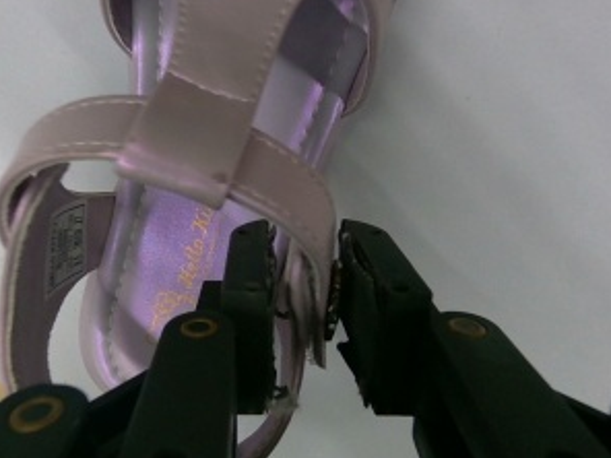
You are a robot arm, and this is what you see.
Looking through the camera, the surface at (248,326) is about 7.5 cm away.
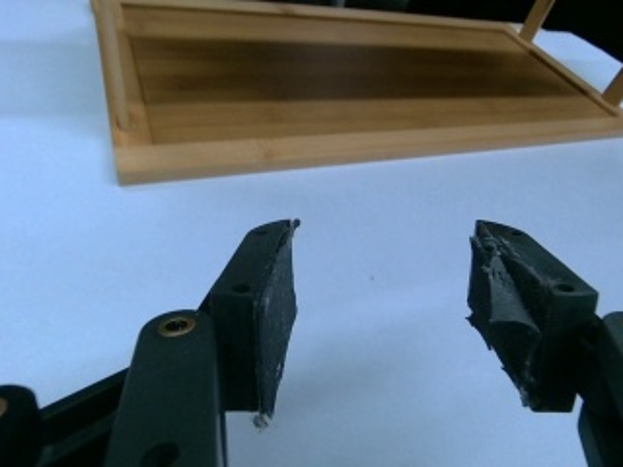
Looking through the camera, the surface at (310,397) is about 16.6 cm away.
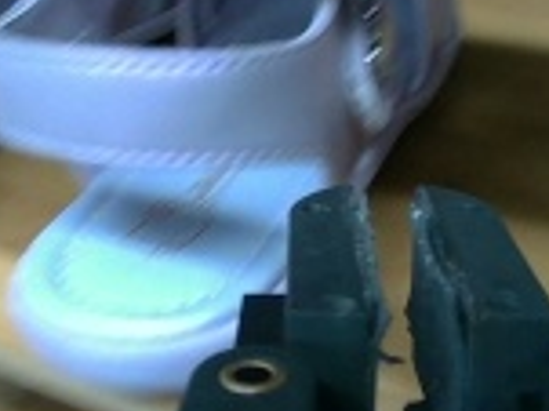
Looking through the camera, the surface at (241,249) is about 13.8 cm away.
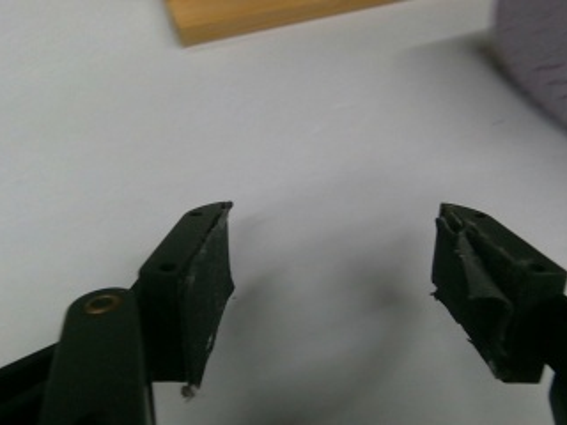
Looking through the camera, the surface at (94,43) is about 17.0 cm away.
